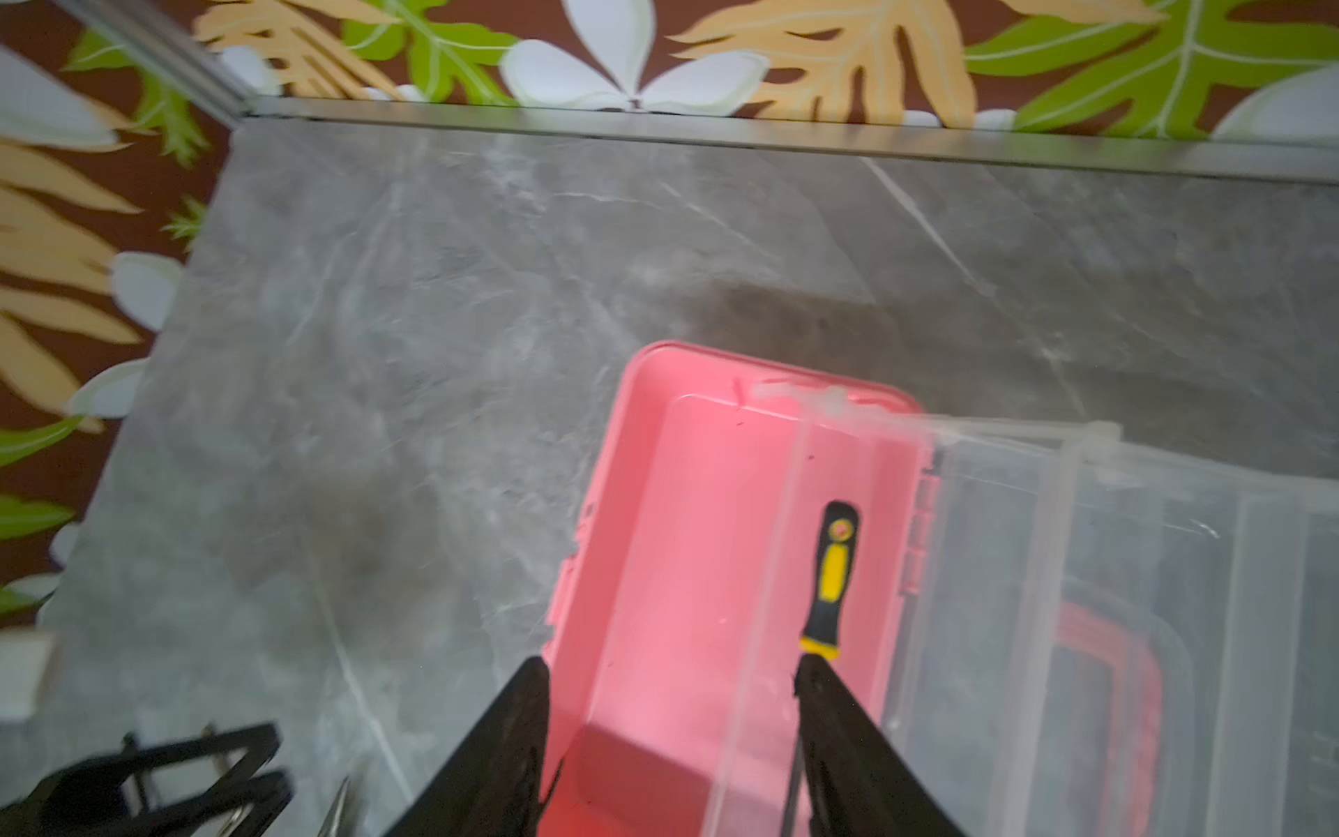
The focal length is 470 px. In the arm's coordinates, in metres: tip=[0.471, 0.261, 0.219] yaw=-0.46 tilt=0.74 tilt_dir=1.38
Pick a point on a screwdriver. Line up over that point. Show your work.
Screwdriver: at (834, 556)
Where the gripper would land: (742, 586)
Offset right in the image ≈ 0.046 m
Offset up in the image ≈ 0.020 m
Image right, in the arm's axes = (cos(yaw), sin(yaw)) = (cos(-0.46), sin(-0.46)) = (0.896, -0.444)
Image up, in the arm's axes = (-sin(yaw), cos(yaw)) = (0.444, 0.896)
Move = offset right × image right + offset up × image up = 0.046 × (0.896, -0.444) + 0.020 × (0.444, 0.896) = (0.050, -0.003) m
Goal = tip + move = (0.471, 0.261) + (0.050, -0.003) = (0.521, 0.258) m
Distance to move = √(0.050² + (-0.003)²) = 0.050 m
Lined up already (within 0.02 m)? 0.050 ≥ 0.02, so no
